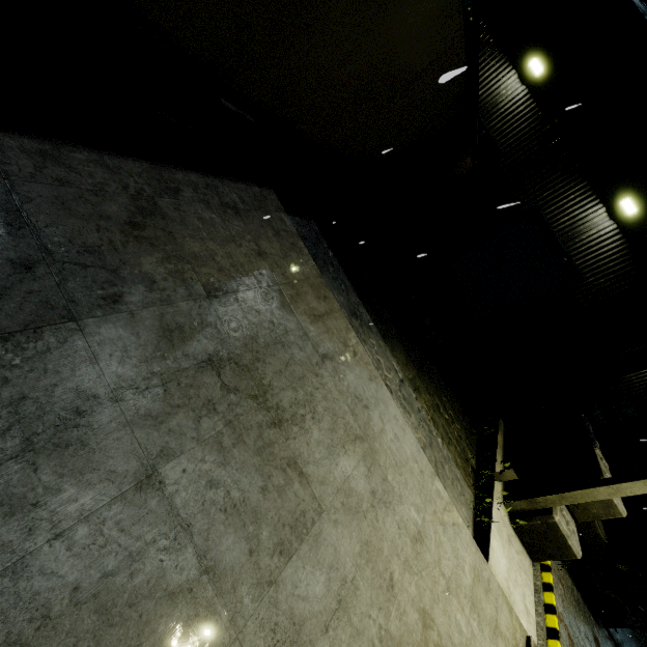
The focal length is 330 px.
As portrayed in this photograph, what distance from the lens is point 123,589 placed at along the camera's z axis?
6.42ft

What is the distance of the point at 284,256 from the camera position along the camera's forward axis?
5020 millimetres

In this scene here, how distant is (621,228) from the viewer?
10.1m

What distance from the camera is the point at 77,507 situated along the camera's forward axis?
1.97m

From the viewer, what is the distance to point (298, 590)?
9.03 feet

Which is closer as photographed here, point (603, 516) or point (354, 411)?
point (354, 411)

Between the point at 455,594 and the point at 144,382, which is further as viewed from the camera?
the point at 455,594

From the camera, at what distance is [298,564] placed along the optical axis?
2859 millimetres

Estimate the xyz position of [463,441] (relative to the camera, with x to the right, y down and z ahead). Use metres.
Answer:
(3.76, 3.16, 8.92)

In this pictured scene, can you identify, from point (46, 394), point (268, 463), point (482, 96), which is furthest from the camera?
point (482, 96)

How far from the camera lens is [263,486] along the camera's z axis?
117 inches

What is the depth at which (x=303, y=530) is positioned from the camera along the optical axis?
3.05 meters

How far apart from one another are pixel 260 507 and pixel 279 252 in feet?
11.1

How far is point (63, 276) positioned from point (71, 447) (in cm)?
128

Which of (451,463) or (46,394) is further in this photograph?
(451,463)

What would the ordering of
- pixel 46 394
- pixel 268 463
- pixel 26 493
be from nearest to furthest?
pixel 26 493, pixel 46 394, pixel 268 463

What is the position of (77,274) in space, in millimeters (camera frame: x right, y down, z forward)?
(-1942, -388, 2602)

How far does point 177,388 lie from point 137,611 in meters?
1.43

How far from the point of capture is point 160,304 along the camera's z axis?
303 centimetres

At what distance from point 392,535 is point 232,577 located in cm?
220

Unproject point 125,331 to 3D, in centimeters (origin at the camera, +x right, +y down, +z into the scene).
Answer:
(-160, 6, 268)

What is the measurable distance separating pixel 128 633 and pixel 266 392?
1989 millimetres

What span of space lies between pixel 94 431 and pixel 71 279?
1.19 m
